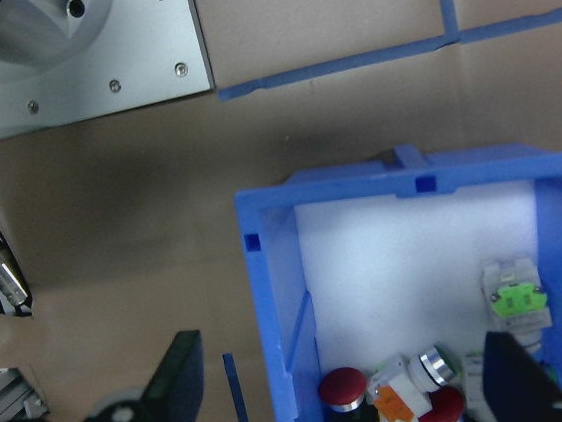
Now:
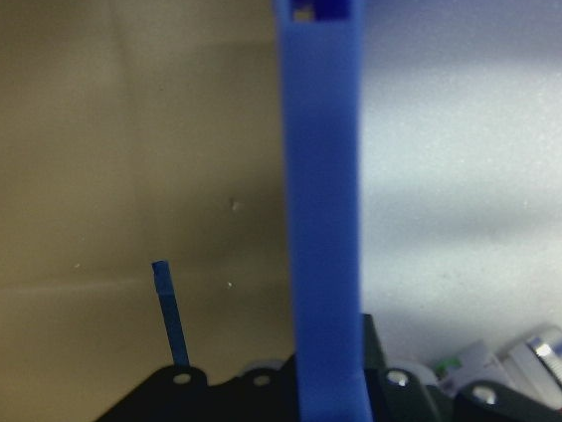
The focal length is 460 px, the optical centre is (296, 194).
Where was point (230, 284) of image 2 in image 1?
hidden
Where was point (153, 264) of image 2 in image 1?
[223, 355]
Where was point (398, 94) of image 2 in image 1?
[355, 258]
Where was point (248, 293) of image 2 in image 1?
hidden
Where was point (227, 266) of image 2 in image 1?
hidden
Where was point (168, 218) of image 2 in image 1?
[228, 327]
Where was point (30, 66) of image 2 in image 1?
[149, 242]
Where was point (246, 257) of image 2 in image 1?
hidden
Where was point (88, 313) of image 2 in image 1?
hidden
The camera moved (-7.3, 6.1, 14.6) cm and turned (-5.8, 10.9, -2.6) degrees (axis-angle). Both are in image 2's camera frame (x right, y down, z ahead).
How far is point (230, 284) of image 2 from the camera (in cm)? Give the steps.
In image 1: hidden, so can't triangulate
Depth ≈ 27.9 cm
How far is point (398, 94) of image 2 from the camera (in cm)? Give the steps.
In image 1: (355, 258)
Lens distortion: small
Corrected for the turn = (355, 258) rotated by (5.8, -10.9, 2.6) degrees = (265, 211)
Shift in x = 265 - 398 = -133 px
Pixels from centre = 265 - 296 = -31 px
Depth = (focal length × move right - pixels from centre × move ahead) / shift = (460 × (-7.3) - (-31) × 14.6) / (-133) = (-3358 - (-452.6)) / (-133) = -2905.4 / (-133) = 21.8 cm
